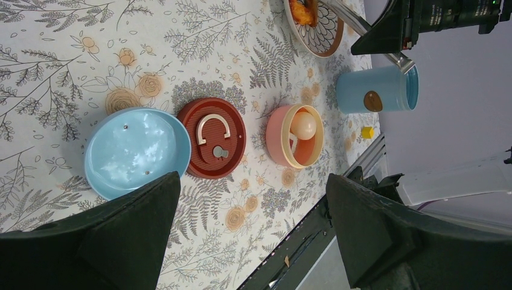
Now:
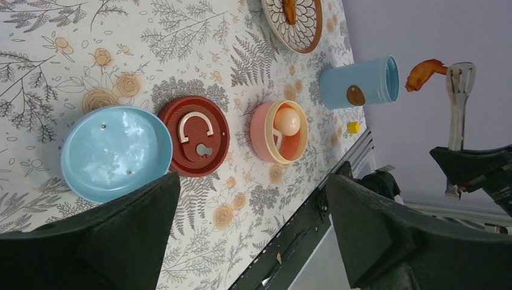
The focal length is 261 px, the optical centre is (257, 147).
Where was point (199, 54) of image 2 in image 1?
[220, 55]
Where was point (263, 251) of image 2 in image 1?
[272, 254]
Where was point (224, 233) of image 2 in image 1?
[236, 235]
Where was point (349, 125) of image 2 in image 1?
[364, 130]
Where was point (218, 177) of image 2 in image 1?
[232, 179]
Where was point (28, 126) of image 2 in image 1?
[53, 124]
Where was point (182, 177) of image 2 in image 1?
[197, 179]
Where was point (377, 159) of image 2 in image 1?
[389, 165]
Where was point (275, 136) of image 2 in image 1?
[291, 140]
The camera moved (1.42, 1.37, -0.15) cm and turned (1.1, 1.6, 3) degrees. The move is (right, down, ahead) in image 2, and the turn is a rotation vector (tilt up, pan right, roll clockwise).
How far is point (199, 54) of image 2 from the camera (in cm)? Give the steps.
Match in image 1: (220, 55)
Lens distortion: small
Without the rotation = (220, 55) rotated by (-1.1, -1.6, -3) degrees = (208, 62)
Parallax in x = 208 − 199 = 9 px, too small to triangulate
Depth ≈ 39.0 cm
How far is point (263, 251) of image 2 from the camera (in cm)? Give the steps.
Match in image 1: (272, 254)
Lens distortion: small
Without the rotation = (272, 254) rotated by (-1.1, -1.6, -3) degrees = (271, 259)
Parallax in x = 271 − 263 = 8 px, too small to triangulate
Depth ≈ 49.1 cm
